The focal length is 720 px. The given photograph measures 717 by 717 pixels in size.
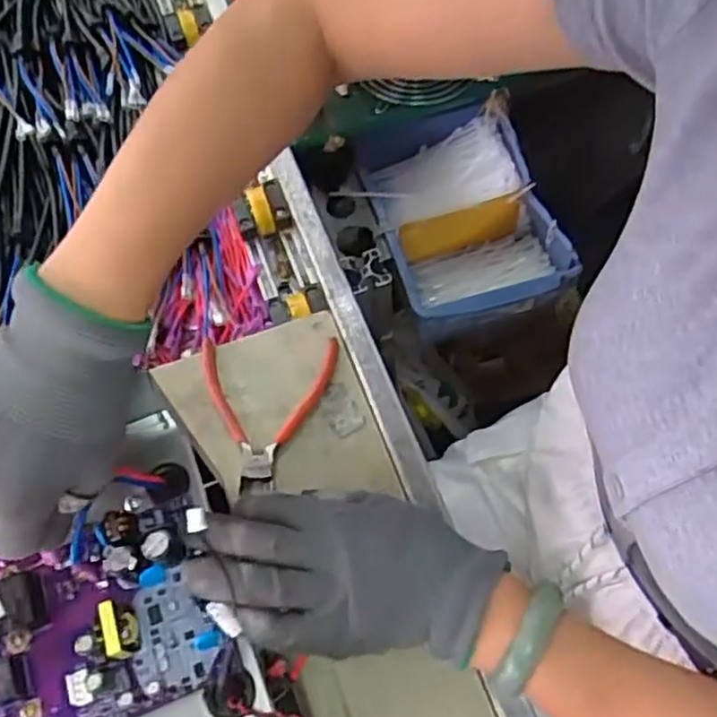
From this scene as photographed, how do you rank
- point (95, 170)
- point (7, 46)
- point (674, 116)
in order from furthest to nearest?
point (7, 46), point (95, 170), point (674, 116)

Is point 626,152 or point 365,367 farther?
point 626,152

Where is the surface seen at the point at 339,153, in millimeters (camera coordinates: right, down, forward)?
(-19, -205, 717)

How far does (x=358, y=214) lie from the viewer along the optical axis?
713 mm

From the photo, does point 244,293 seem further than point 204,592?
Yes

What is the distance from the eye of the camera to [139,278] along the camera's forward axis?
34.4 centimetres

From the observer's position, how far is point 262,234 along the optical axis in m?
0.73

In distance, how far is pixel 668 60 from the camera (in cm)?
28.1

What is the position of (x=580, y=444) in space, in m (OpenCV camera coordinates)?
(0.175, 0.068, 0.568)

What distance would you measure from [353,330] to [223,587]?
285mm

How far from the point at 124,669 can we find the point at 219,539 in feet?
0.26

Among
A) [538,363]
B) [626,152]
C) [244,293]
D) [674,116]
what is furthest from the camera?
[538,363]

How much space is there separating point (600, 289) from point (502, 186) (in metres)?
0.42

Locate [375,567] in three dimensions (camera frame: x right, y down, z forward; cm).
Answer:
(0.9, 11.4, 39.1)

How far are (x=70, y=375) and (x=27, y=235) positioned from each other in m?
0.48

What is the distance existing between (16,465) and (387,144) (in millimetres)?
553

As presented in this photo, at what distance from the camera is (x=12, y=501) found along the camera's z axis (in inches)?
12.61

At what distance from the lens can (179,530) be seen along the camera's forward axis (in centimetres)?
39.6

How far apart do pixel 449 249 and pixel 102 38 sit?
49.2 centimetres

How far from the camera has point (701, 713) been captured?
0.36 meters

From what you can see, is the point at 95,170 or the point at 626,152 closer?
the point at 95,170

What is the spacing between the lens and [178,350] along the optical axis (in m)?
0.69

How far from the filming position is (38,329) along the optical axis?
0.32 metres
